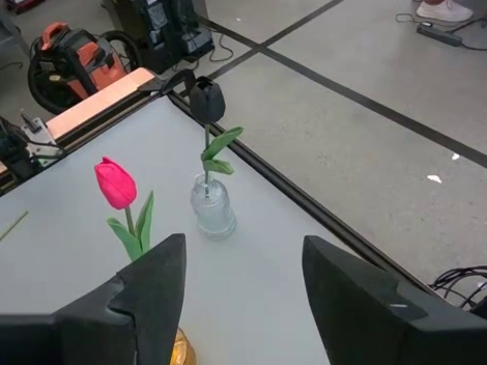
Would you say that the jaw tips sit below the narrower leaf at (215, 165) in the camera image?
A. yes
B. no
A. yes
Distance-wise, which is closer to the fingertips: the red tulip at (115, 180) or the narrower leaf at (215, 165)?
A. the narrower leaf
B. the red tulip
B. the red tulip
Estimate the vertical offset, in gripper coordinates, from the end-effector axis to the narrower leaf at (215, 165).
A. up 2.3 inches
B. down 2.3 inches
B. down 2.3 inches
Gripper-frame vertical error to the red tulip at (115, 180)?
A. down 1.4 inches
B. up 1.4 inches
A. down 1.4 inches
